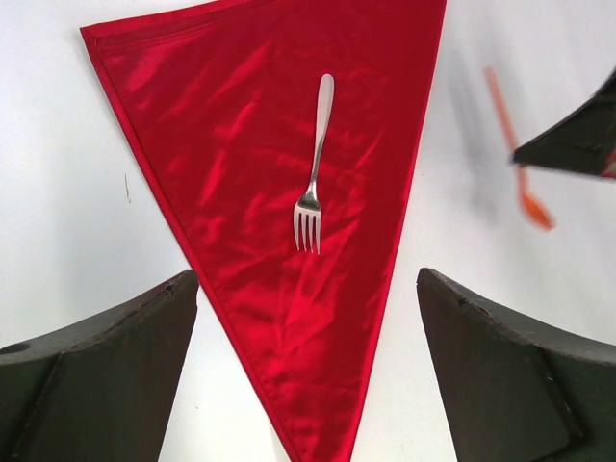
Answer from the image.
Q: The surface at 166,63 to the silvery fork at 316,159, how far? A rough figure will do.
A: 162 mm
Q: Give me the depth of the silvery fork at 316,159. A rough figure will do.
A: 367 mm
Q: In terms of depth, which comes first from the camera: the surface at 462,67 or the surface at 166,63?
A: the surface at 166,63
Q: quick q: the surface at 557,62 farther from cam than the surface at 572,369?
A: yep
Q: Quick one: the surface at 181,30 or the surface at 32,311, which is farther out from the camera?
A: the surface at 181,30
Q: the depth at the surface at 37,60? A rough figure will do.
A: 310 mm
